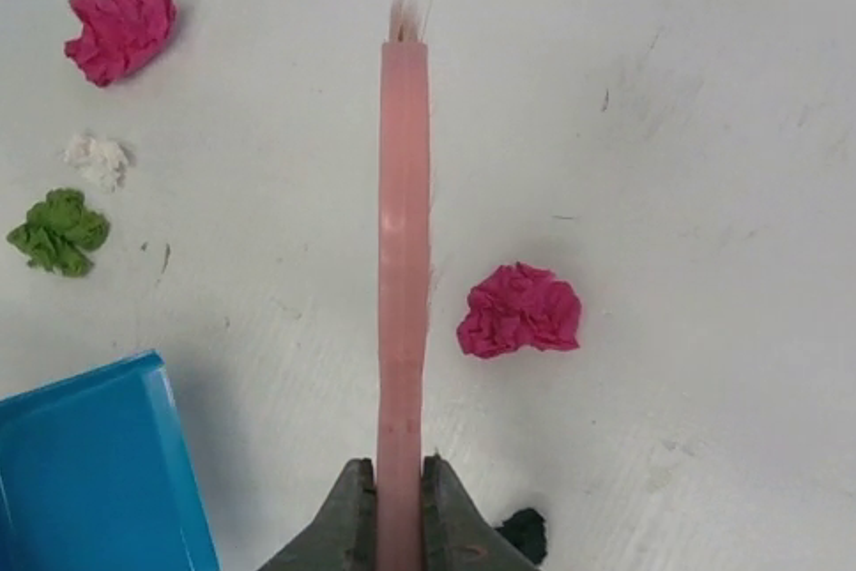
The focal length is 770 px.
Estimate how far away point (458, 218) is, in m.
0.421
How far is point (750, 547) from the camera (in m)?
0.381
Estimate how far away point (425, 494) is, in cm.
11.9
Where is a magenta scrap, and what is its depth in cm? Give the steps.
Pixel: (519, 308)
Edge pixels: (467, 311), (580, 311)
Size in pixels = 580 − 467 = 113 px
Actual size ≈ 5.8 cm
Depth = focal length × actual size ÷ size in pixels = 770 × 5.8 ÷ 113 = 39.5 cm
